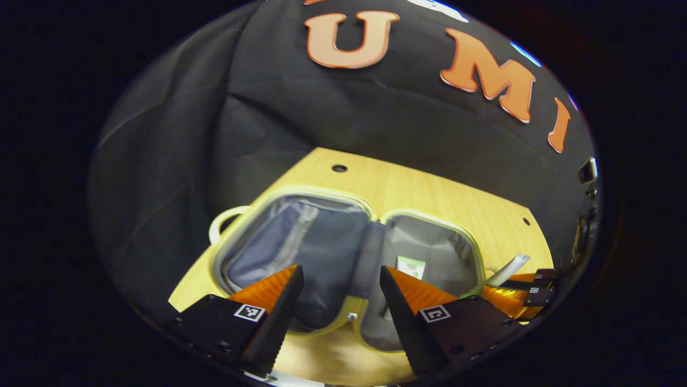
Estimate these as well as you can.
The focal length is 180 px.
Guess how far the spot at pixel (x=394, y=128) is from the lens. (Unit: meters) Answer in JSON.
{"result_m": 0.526}
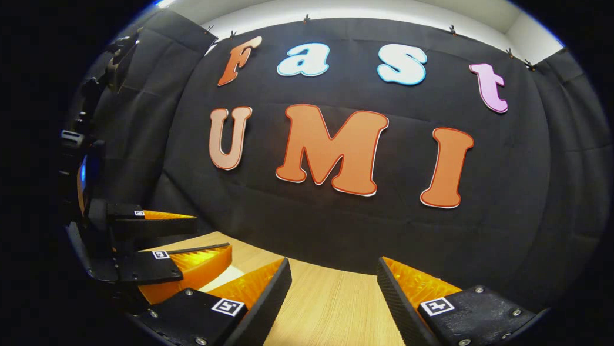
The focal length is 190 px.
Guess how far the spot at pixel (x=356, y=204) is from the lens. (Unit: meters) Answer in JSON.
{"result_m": 0.617}
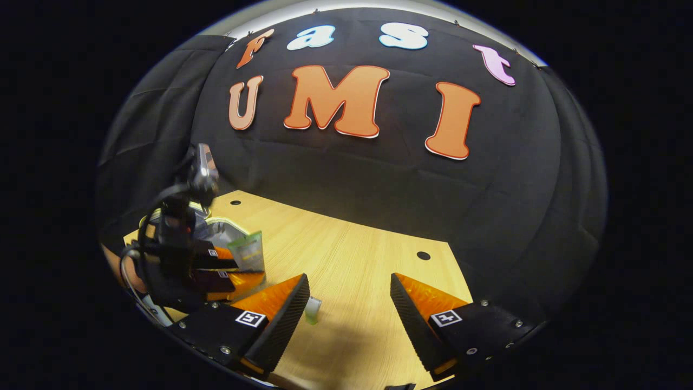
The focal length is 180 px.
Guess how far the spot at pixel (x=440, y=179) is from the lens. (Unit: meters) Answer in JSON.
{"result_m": 0.552}
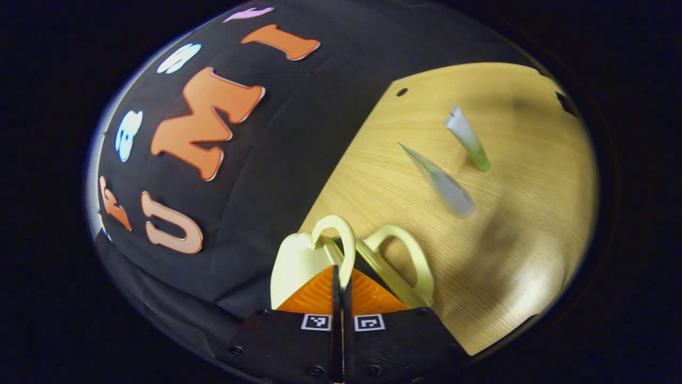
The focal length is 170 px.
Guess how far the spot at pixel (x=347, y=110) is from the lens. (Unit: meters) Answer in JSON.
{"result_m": 0.539}
